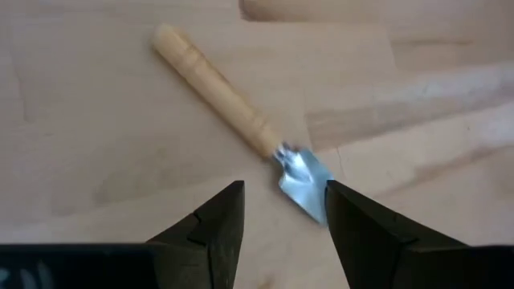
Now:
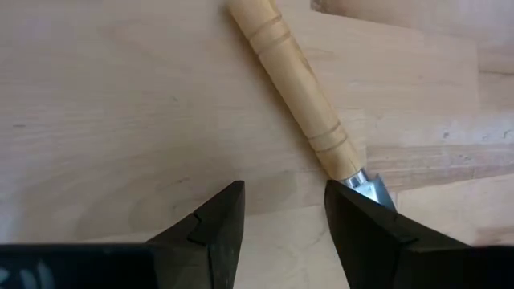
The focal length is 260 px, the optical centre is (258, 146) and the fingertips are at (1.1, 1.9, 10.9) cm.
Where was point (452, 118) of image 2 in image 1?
[375, 85]
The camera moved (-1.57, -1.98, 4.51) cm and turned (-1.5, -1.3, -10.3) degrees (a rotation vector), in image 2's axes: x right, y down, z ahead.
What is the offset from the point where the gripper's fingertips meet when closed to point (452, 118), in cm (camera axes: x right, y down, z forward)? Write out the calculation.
In image 1: (375, 85)
Lens distortion: small
Corrected for the turn = (375, 85) rotated by (1.5, 1.3, 10.3) degrees = (393, 100)
Parallax in x = 393 - 452 = -59 px
Pixels from centre = 393 - 258 = 135 px
Depth = (focal length * move right - pixels from centre * move ahead) / parallax = (260 * (-1.57) - 135 * 4.51) / (-59) = (-408.2 - 608.85) / (-59) = -1017.05 / (-59) = 17.2 cm
Right of the camera: about 13.0 cm
Down from the camera: about -1.9 cm
Offset = (right, down, depth) - fingertips = (13.0, -1.9, 17.2) - (1.1, 1.9, 10.9) = (11.9, -3.8, 6.3) cm
If I closed now, would that point be between the fingertips? no
